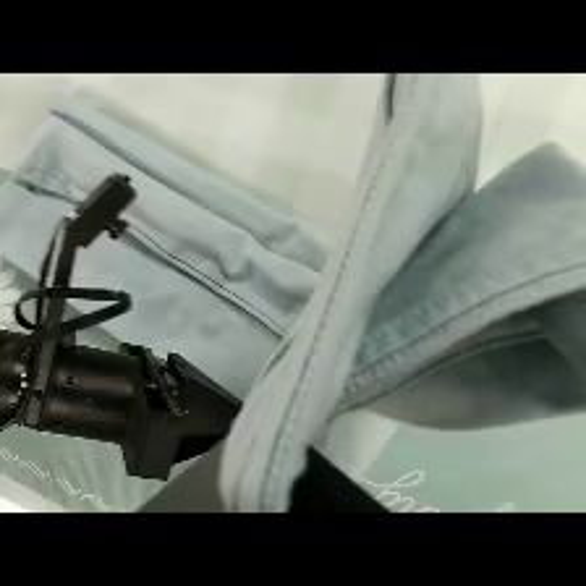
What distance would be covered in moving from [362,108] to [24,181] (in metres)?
0.309

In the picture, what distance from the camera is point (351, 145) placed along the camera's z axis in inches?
18.28

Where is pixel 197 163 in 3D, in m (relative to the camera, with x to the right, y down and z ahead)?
(-0.048, -0.136, 0.502)

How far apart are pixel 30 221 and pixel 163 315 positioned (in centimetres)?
15.9

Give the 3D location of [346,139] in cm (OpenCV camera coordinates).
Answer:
(7.1, -14.4, 46.5)

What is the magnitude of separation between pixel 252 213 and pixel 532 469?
0.935 feet

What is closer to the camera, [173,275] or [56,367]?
[56,367]

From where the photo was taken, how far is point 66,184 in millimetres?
536

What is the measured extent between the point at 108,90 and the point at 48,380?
29.5 cm

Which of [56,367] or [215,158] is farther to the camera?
[215,158]

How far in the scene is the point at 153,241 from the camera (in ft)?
1.672

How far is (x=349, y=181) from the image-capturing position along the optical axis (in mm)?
465

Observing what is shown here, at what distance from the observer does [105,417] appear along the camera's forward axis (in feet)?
1.174

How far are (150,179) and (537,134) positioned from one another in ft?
0.985

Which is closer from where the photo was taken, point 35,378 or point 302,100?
point 35,378

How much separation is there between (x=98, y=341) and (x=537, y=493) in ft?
1.201

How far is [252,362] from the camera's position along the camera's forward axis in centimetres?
48.7

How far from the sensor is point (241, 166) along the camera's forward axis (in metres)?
0.491

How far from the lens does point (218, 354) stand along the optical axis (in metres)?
0.495

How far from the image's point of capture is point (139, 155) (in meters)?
0.515

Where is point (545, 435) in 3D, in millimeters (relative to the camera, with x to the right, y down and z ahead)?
(206, 78, 427)
